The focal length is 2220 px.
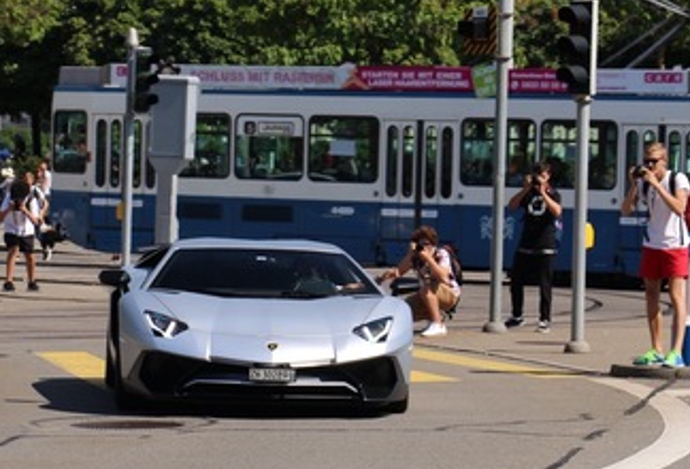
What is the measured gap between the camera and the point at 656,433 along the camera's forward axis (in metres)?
14.0

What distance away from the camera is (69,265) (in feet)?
129

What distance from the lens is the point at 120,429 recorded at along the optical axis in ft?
46.1

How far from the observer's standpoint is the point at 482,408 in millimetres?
15734

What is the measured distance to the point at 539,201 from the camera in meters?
24.5

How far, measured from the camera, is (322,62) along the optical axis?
65096 mm

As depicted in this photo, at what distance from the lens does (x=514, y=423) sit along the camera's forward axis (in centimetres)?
1464

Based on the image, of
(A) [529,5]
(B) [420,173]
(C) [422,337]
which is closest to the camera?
(C) [422,337]

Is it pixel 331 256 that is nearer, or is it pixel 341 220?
pixel 331 256

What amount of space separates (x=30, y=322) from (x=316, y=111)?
581 inches

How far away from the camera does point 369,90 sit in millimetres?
38741

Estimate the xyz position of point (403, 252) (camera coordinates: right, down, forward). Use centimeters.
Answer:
(101, 31, 3827)

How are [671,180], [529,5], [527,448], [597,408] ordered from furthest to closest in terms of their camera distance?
[529,5] → [671,180] → [597,408] → [527,448]

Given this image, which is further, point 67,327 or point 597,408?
point 67,327

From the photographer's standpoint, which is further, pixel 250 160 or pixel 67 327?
pixel 250 160

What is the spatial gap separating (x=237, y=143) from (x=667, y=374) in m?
21.9

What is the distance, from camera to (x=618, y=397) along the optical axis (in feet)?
54.6

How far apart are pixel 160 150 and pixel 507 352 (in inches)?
397

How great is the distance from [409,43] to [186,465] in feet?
176

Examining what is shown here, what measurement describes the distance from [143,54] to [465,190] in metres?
10.2

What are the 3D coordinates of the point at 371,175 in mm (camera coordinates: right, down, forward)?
(462, -1019, 38605)

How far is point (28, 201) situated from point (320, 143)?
9.92 metres

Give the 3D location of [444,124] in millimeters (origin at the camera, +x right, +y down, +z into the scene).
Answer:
(1698, -1883, 38145)
